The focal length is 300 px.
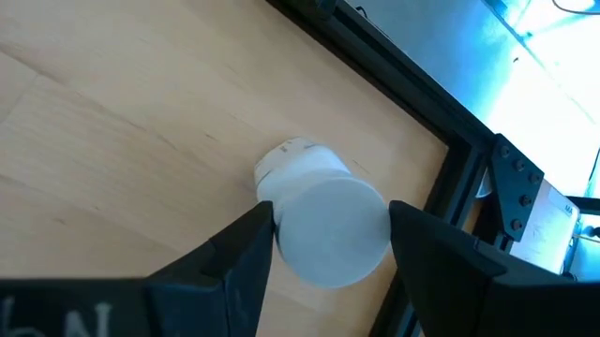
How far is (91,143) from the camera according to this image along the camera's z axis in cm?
14.5

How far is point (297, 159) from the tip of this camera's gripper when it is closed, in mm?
35

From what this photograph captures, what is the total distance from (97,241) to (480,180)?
9.43 inches

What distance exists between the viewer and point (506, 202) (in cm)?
22.3

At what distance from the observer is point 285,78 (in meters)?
0.182

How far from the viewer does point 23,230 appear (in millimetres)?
135

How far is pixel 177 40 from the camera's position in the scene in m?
0.159

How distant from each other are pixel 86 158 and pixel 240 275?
11.8 cm

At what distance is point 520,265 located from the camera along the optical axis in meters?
0.064

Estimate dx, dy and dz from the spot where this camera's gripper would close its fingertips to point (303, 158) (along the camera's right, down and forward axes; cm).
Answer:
(-1.0, -2.3, 2.2)

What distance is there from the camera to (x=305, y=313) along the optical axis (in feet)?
0.620

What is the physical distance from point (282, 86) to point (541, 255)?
0.282 metres

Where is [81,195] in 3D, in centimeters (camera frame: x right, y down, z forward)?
(-10.4, 1.3, 14.3)

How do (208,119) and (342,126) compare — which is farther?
(342,126)

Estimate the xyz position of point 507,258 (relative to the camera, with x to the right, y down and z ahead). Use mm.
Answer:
(46, 20, 67)

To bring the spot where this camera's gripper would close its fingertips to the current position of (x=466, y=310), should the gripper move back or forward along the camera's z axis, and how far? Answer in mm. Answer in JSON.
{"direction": "back", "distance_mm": 46}

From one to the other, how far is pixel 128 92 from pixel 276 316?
0.148m

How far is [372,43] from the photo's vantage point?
187 millimetres

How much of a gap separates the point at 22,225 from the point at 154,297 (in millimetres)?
145

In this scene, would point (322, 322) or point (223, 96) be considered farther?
point (322, 322)

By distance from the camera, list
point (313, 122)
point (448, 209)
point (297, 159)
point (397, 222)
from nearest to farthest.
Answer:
1. point (397, 222)
2. point (297, 159)
3. point (313, 122)
4. point (448, 209)

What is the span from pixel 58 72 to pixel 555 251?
401 mm

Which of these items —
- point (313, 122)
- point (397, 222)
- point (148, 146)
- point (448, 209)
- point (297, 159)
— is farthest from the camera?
point (448, 209)

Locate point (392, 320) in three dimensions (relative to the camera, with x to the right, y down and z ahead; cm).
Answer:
(6.0, 10.0, 20.0)

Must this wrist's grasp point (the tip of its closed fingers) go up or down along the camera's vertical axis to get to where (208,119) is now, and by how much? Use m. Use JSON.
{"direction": "up", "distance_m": 0.045}

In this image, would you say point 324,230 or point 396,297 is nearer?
point 324,230

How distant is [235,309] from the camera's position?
7.0 cm
